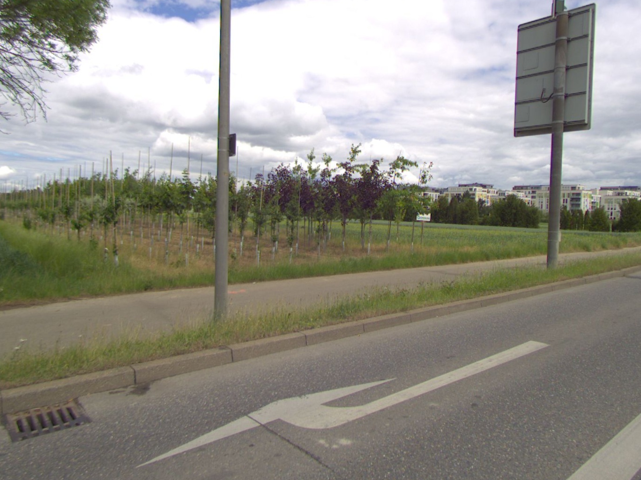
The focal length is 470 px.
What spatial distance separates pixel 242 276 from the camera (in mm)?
13724

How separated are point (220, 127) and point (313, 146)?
25803mm

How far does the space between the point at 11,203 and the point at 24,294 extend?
1138 inches

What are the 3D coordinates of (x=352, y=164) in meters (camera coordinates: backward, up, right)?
(-25.79, 4.05, 1.76)

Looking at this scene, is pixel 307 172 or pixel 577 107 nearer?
pixel 577 107

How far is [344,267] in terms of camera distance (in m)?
16.8

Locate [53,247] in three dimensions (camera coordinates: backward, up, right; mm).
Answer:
(-15958, -245, -9302)

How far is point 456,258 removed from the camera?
21.6m

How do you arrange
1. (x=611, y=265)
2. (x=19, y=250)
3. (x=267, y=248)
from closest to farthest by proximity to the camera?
(x=611, y=265) → (x=19, y=250) → (x=267, y=248)

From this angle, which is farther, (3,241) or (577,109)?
(3,241)

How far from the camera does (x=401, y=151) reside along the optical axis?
87.2 feet

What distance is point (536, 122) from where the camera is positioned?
569 inches

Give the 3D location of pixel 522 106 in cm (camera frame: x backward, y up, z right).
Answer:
(-1484, 410, 641)

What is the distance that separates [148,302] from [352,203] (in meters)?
17.4

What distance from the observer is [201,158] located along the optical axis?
21.1 meters

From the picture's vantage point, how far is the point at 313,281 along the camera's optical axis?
45.3 feet

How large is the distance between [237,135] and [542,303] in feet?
19.8

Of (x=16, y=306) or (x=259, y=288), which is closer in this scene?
(x=16, y=306)

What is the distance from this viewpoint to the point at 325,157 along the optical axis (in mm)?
30470

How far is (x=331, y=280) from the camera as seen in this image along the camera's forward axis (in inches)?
558

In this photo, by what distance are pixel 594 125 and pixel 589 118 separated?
0.91 feet

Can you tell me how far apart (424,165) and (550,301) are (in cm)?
1735

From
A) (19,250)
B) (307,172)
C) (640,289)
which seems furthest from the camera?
(307,172)
